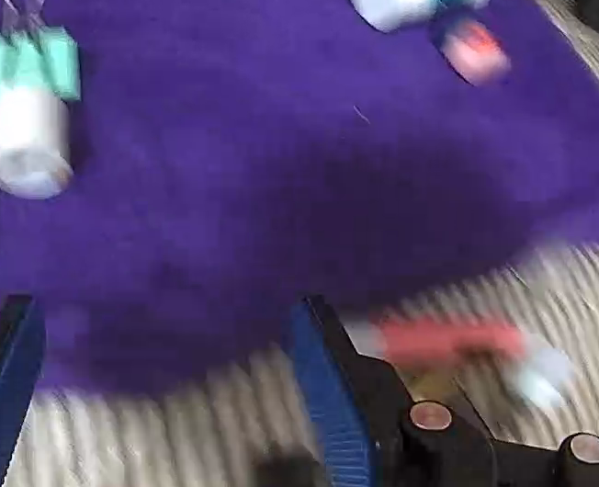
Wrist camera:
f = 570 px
Prompt: Give me the depth of the point at (361, 246). Give it in mm. Leave out the unit.
Response: 223

Prompt: Check whether the point at (226, 399) lies at a greater depth than the point at (205, 68).
Response: No.

Prompt: What distance separates the point at (54, 216) from the point at (226, 399) (mm)? Leave out the unit.
Response: 92

